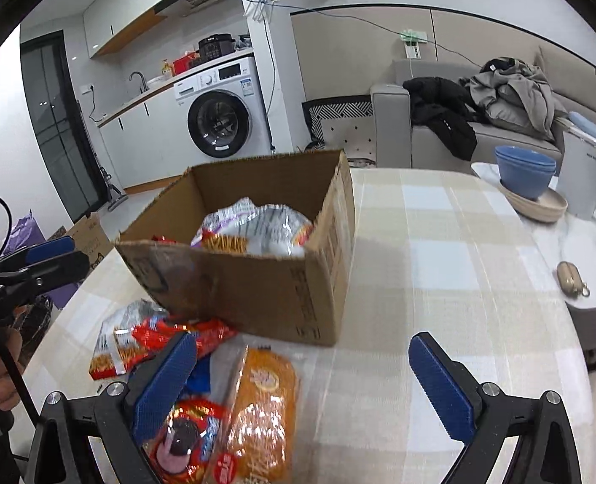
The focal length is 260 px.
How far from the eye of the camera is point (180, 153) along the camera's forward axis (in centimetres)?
203.2

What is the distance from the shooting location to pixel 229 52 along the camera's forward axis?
5.238 ft

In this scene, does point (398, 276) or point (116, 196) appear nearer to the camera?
point (398, 276)

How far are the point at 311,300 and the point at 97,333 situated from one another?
30.8 cm

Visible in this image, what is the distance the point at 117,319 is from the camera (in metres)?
0.203

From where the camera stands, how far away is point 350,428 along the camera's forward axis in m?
0.152

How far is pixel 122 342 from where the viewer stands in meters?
0.186

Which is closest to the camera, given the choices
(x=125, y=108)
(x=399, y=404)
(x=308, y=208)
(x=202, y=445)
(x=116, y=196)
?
(x=202, y=445)

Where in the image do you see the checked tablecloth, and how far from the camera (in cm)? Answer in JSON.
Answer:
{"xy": [438, 274], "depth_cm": 25.5}

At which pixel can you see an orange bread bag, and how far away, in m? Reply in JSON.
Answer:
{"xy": [261, 413], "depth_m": 0.140}

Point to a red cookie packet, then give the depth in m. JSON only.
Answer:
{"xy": [189, 439], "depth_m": 0.131}

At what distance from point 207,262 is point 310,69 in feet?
7.931

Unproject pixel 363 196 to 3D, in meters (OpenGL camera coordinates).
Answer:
(0.108, 0.077, -0.409)

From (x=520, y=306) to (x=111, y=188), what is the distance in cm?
326.5

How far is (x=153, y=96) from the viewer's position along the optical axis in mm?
1711

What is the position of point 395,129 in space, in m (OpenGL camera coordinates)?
(0.561, 0.660, -1.314)

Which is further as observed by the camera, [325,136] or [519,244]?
[325,136]

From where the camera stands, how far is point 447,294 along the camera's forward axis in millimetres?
232

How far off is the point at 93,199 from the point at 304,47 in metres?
2.671

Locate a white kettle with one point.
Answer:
(586, 181)

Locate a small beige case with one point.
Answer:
[570,279]

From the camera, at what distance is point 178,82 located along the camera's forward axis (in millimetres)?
1570
